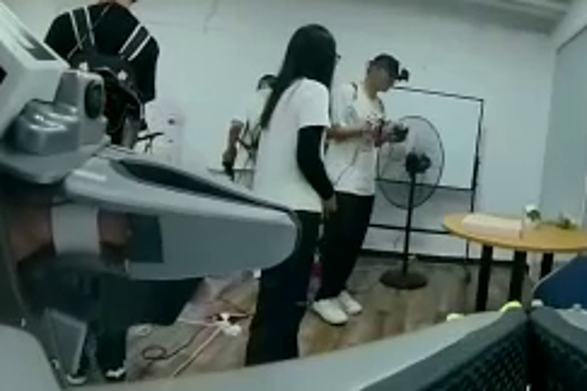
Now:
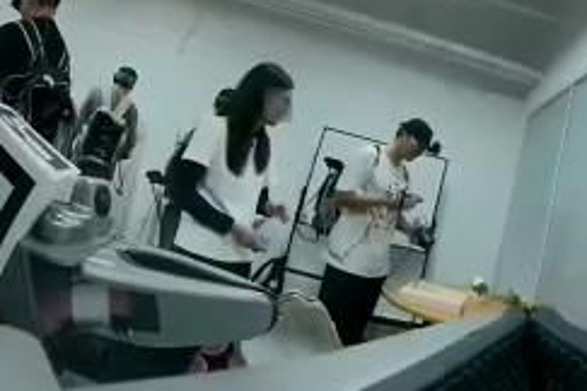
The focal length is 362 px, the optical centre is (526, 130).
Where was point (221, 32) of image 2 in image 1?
[242, 6]
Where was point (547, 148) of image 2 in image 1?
[580, 79]
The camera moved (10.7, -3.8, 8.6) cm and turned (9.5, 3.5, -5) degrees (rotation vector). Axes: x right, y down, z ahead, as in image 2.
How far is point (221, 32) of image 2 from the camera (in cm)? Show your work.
Same point in image 1: (242, 6)
Lens distortion: too large to triangulate
Depth by eye ~ 311.0 cm
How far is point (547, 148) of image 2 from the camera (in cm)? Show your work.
Same point in image 1: (580, 79)
Lens distortion: small
Without the rotation = (580, 79) rotated by (-9.5, -3.5, 5) degrees = (559, 143)
Shift in x = 559 - 547 = 12 px
Pixels from centre = 559 - 526 = 33 px
Depth = (focal length * move right - pixels from centre * move ahead) / shift = (362 * 10.7 - 33 * 8.6) / 12 = (3873.4 - 283.8) / 12 = 3589.6 / 12 = 299.1 cm
